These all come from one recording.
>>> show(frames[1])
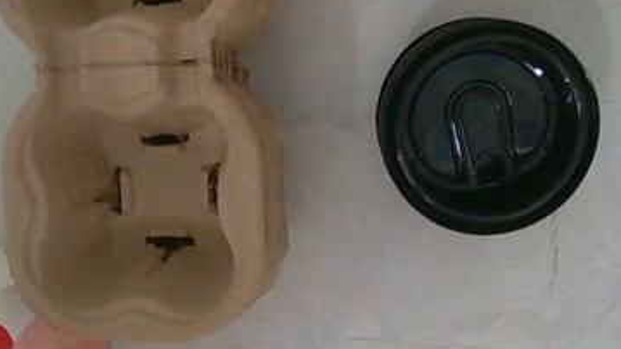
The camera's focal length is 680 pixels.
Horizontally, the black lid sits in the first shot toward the right.
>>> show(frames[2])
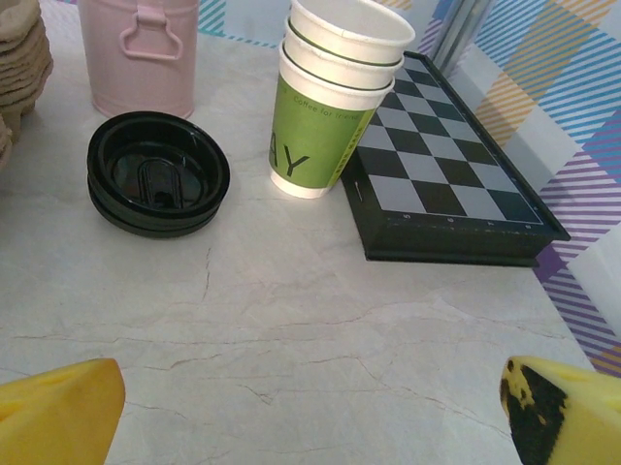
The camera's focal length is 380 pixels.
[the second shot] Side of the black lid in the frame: left.
